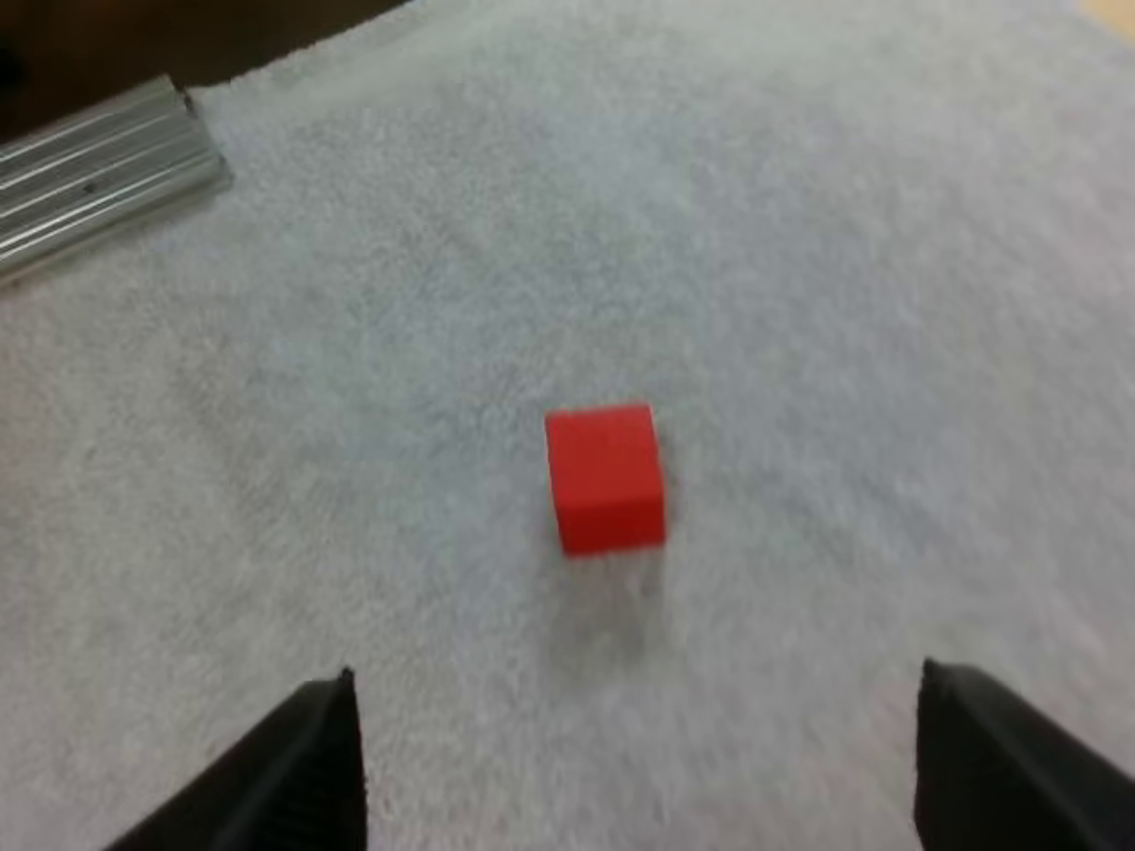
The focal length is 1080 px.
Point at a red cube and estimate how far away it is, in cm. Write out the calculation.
Pixel: (605, 465)
Edges: (599, 407), (613, 549)
Size in the image = sqrt((613 - 599)^2 + (549 - 407)^2) = 143 px
Physical size ≈ 5.3 cm
Depth = focal length * physical size / size in the image = 1080 * 5.3 / 143 = 40.0 cm
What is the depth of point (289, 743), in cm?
9.4
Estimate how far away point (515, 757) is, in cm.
36.7
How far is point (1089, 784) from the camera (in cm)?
8.5
